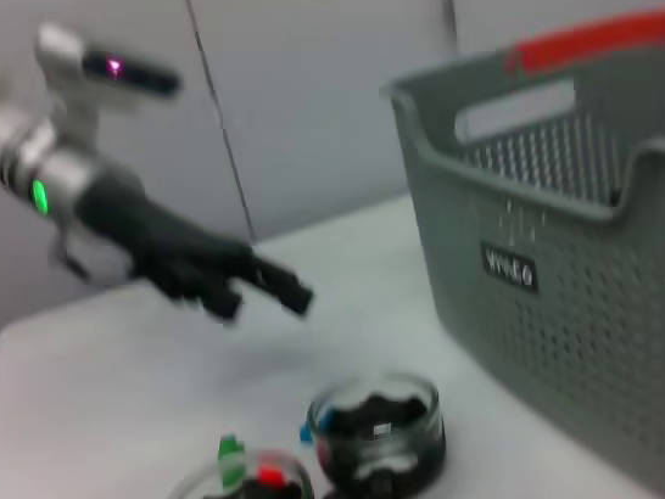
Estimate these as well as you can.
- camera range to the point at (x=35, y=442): 57 centimetres
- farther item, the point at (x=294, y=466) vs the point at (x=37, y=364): the point at (x=37, y=364)
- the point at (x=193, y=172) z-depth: 88 centimetres
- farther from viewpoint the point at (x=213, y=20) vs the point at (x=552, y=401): the point at (x=213, y=20)
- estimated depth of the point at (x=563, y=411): 43 centimetres
